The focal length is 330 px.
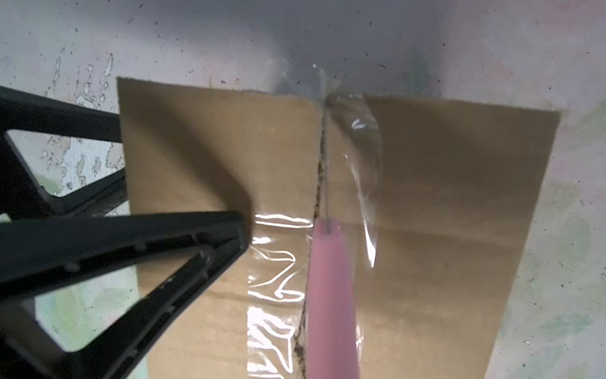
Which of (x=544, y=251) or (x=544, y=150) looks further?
(x=544, y=251)

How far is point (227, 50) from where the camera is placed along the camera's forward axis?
0.27m

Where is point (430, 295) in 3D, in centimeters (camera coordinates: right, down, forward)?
(4.2, 3.3, 10.4)

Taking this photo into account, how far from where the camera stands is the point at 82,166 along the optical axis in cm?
31.1

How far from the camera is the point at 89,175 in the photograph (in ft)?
1.02

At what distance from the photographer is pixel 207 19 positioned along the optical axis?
0.27 meters

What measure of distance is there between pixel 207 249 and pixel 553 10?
0.873 ft

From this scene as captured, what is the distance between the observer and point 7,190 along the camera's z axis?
5.37 inches

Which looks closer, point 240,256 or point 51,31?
point 240,256

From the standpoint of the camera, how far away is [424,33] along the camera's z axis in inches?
9.69

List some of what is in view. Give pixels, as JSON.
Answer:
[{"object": "pink knife", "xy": [333, 318]}]

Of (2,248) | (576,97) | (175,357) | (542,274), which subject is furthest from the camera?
(542,274)

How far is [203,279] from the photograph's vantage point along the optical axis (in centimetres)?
11.5

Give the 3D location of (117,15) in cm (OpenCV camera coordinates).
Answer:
(-13.6, -11.7, 28.2)

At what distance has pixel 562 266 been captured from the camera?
0.829ft

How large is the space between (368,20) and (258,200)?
18.7 cm

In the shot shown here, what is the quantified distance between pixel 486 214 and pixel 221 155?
0.09 metres

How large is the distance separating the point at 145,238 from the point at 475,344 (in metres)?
0.11
